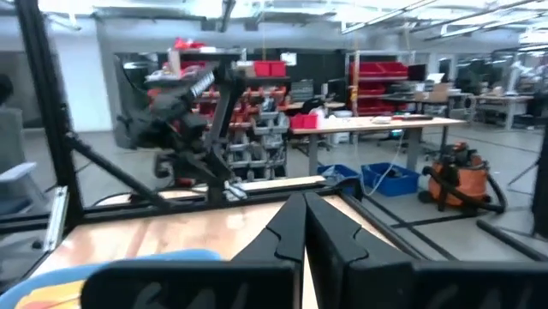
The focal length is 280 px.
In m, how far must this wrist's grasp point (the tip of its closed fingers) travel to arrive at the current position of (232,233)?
0.568

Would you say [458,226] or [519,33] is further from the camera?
[519,33]

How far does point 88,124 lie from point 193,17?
8.591 ft

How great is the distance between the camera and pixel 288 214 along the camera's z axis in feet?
0.273

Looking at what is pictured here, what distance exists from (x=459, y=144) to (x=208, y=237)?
2.505 meters

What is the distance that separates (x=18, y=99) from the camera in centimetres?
398.7

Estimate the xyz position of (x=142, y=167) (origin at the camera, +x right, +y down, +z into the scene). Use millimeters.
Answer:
(-1763, 159, 3632)

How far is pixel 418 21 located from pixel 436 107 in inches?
88.80

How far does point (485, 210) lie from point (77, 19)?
241.69 inches

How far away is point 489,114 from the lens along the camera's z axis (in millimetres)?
4916

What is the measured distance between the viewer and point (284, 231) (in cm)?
7.2

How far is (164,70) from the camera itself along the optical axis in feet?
9.276

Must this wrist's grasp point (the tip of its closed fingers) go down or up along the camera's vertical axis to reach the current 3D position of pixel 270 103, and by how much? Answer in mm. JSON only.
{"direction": "up", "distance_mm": 453}

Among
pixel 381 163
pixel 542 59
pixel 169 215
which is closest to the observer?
pixel 169 215

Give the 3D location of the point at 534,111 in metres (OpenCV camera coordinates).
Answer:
(4.415, -0.758, 4.637)

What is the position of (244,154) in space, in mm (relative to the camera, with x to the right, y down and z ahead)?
(-271, -15, 2404)

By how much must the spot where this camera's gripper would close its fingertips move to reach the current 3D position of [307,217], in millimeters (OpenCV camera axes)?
(-1, 0, -25)

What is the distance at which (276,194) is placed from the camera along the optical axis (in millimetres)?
816

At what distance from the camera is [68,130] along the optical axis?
2.132 feet

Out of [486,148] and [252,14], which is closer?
[486,148]

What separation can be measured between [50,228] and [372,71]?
13.792 ft

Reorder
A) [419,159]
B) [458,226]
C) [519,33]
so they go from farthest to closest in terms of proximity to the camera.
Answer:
[519,33], [419,159], [458,226]

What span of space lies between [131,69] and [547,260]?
5625mm

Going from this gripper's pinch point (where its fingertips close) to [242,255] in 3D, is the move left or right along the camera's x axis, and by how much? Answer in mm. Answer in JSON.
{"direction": "left", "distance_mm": 18}

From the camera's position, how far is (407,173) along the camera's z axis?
2.856 m

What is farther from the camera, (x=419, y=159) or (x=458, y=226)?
(x=419, y=159)

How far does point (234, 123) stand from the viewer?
7.797 feet
